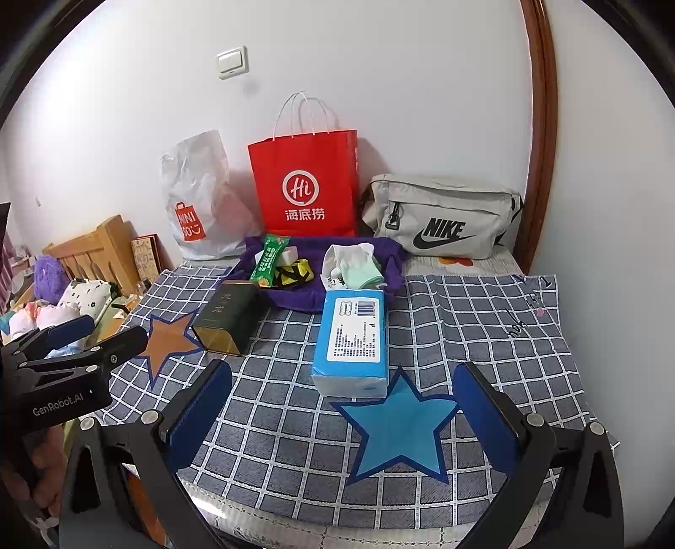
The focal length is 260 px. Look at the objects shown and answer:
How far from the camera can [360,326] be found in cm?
34.1

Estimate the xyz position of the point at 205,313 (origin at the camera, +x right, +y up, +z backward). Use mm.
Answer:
(-220, -42, -374)

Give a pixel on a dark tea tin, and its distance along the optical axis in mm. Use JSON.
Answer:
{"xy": [228, 317], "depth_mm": 364}

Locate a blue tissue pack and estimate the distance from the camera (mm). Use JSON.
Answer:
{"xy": [352, 338], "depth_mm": 326}

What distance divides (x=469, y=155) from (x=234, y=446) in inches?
29.96

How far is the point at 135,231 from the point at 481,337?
122.0 cm

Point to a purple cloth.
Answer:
(380, 254)

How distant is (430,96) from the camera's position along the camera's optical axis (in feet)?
1.557

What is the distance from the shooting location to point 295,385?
33.5cm

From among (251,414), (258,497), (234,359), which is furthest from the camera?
(234,359)

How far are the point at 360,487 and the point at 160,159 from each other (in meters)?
0.718

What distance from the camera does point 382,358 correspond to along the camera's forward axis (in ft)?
0.984

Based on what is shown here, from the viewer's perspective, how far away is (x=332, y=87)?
491 mm

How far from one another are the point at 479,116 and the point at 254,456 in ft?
2.640

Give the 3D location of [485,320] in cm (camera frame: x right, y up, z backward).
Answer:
(24.8, -5.8, -40.0)

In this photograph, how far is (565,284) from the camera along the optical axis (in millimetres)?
461

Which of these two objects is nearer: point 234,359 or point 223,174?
point 234,359

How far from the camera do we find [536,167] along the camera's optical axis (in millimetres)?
486

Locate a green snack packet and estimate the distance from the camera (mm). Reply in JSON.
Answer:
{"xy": [268, 260], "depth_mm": 498}

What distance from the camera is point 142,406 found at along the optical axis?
29.1 centimetres

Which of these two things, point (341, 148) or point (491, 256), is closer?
point (341, 148)
